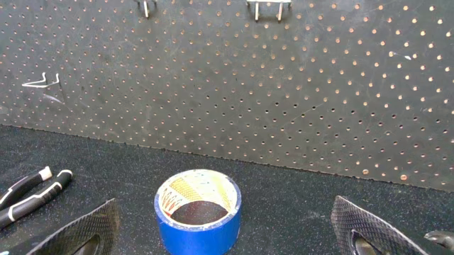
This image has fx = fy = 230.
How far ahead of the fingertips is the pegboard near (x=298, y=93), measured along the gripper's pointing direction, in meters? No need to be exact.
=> Around 0.23 meters forward.
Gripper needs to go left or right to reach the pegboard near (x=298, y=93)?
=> For the pegboard near (x=298, y=93), it's right.
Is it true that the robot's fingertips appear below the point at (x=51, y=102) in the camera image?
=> Yes.
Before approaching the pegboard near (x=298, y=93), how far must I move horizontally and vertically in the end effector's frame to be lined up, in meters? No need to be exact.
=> Shift 0.10 meters right and 0.03 meters down.
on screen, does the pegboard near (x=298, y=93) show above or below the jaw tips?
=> The pegboard near (x=298, y=93) appears above the jaw tips in the 2D image.
